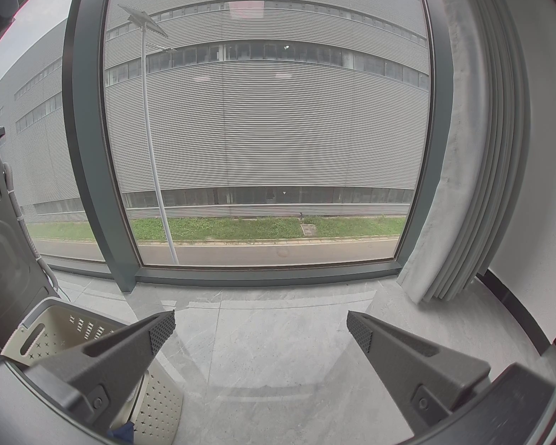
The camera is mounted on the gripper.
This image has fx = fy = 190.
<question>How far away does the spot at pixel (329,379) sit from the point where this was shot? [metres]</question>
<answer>Approximately 0.486 metres.</answer>
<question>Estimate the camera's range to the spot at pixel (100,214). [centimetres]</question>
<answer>Depth: 53.6 centimetres.</answer>
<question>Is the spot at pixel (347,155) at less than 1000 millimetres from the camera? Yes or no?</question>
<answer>yes</answer>
